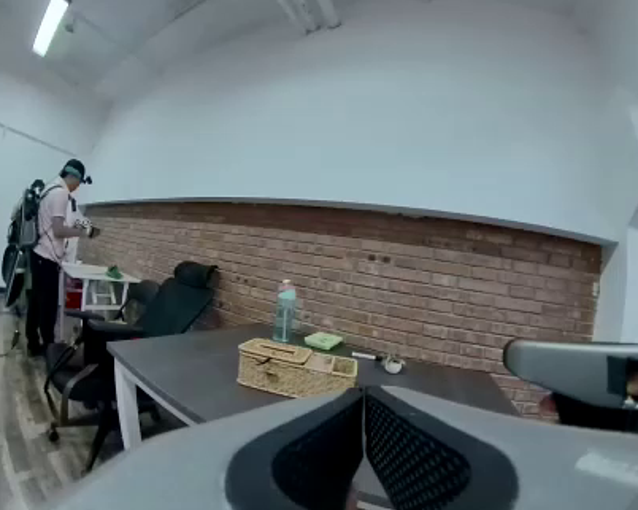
How far is the box seen at (x=294, y=364) located from pixel (x=375, y=105)? Report lengths in m.
1.25 metres
For my depth test, please say which of pixel (x=154, y=243) and the box seen at (x=294, y=364) is the farther object.
pixel (x=154, y=243)
Tell me the distance from the viewpoint to pixel (x=330, y=342). Report lengths in m.
1.04 metres
Which one is farther, camera-wise: pixel (x=375, y=105) or pixel (x=240, y=253)?
pixel (x=240, y=253)
So how far away from us is pixel (x=186, y=118) in this picture? Report lengths in m.
1.87 metres
What's the distance to pixel (x=251, y=218) from the camera position? Report lengths in m.
1.52 metres
